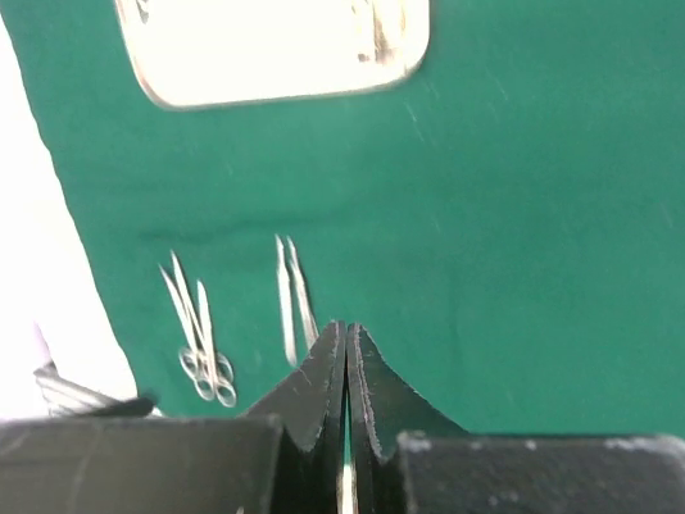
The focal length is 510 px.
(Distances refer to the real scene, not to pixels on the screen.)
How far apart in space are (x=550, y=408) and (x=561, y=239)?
12.6 centimetres

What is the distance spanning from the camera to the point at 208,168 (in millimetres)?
419

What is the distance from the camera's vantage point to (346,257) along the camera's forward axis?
1.251ft

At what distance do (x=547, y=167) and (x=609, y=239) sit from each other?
0.054m

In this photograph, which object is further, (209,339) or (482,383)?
(209,339)

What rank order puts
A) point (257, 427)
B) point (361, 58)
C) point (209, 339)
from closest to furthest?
point (257, 427), point (361, 58), point (209, 339)

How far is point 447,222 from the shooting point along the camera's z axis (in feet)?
1.078

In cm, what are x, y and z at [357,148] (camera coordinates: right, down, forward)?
(1.0, -7.3, 34.1)

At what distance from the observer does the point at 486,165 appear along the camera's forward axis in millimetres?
301

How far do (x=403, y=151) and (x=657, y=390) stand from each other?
215 millimetres

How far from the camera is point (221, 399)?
0.539 metres

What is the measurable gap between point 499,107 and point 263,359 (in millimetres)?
314

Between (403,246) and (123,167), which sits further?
(123,167)

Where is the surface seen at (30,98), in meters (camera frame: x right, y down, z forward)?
(-0.312, -0.159, 0.509)

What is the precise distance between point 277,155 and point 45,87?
0.275 m

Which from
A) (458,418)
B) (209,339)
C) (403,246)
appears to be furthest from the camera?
(209,339)

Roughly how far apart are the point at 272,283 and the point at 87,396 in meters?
0.450

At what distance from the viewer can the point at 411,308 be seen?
0.370 meters

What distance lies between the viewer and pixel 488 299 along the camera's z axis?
335mm

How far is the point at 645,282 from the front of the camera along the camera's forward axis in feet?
0.918

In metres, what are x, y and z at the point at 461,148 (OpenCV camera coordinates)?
(0.072, -0.066, 0.305)

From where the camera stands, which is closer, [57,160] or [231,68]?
[231,68]

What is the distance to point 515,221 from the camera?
305 mm
